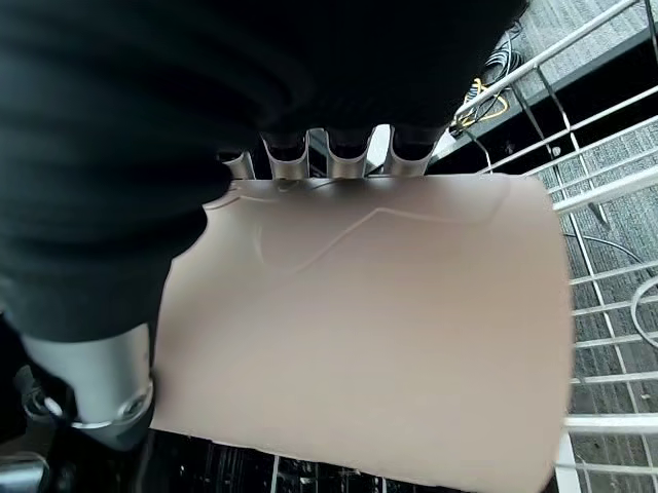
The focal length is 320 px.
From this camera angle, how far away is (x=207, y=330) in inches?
3.90

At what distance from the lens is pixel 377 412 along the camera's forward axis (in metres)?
0.09

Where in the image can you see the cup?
(360, 319)

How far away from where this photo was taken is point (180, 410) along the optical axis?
0.10 m

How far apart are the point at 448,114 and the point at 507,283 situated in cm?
4.6

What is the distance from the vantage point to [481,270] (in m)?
0.09

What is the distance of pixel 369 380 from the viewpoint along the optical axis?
3.53 inches

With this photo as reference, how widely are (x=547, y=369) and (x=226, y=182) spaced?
0.284 feet

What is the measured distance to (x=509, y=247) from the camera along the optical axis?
0.290 ft

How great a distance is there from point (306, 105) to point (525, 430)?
0.307ft

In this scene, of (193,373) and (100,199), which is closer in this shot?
(100,199)

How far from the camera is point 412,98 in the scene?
70 mm

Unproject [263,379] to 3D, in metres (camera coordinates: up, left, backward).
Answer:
(-0.034, 0.015, -0.095)

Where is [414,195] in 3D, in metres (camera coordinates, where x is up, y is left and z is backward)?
(0.022, -0.032, -0.103)

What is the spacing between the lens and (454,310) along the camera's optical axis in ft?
0.28

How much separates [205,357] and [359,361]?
0.05 meters

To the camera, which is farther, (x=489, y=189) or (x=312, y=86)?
(x=489, y=189)

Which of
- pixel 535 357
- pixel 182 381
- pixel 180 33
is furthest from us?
pixel 182 381
